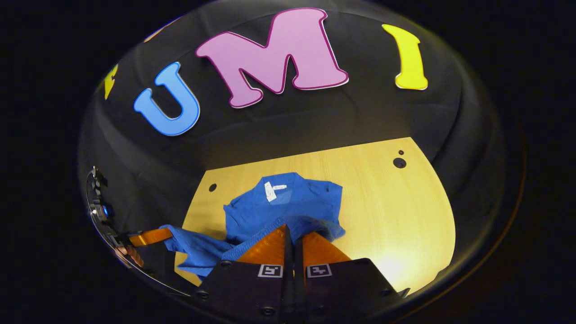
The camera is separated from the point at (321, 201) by 0.429 m.
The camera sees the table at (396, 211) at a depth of 0.321 m.
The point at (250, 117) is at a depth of 0.444 m.
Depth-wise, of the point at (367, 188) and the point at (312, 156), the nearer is the point at (367, 188).
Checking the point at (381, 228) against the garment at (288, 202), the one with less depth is the point at (381, 228).
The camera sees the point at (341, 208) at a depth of 0.402 m.
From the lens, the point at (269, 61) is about 0.272 m away.
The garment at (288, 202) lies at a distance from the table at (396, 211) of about 0.355 m.
